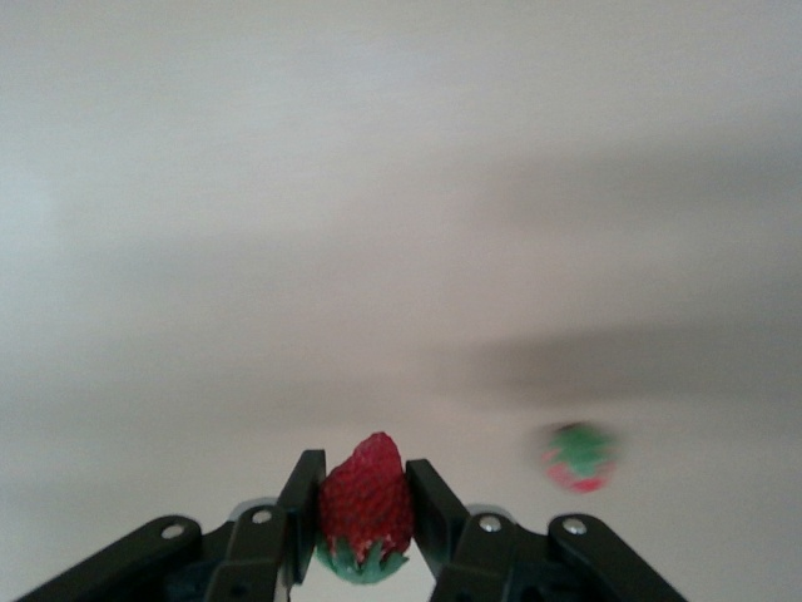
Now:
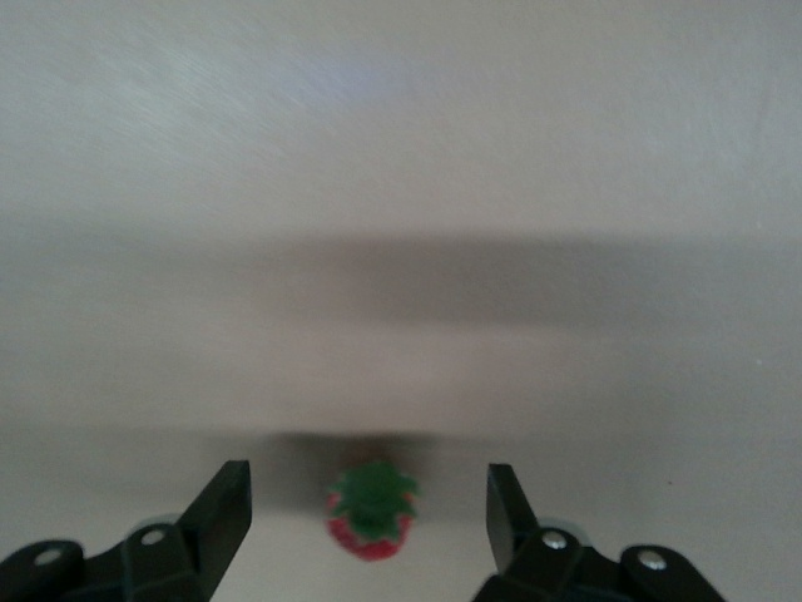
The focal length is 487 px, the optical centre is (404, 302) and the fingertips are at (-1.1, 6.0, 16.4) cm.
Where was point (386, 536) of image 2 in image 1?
[593, 474]
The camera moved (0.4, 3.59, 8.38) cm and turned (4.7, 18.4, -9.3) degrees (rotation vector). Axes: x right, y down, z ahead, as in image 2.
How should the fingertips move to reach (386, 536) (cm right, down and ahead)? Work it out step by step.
Same point in image 1: (593, 474)
Lens distortion: small, but the point shifts too little to triangulate reliably
Depth ≈ 16.1 cm
Right of the camera = (x − centre x) × depth ÷ focal length = (386 − 404) × 16.1 ÷ 487 = -0.6 cm
Down from the camera = (y − centre y) × depth ÷ focal length = (536 − 302) × 16.1 ÷ 487 = 7.7 cm
Offset = (right, down, depth) − fingertips = (-0.6, 7.7, 16.1) − (-1.1, 6.0, 16.4) = (0.5, 1.7, -0.3) cm
Between the fingers? maybe
